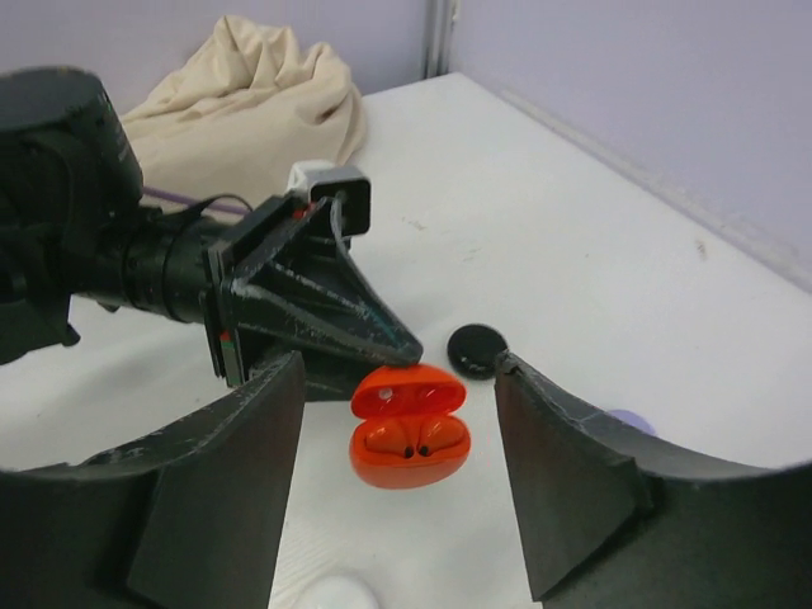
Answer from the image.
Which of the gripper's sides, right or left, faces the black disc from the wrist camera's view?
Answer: right
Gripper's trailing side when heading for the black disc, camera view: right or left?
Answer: left
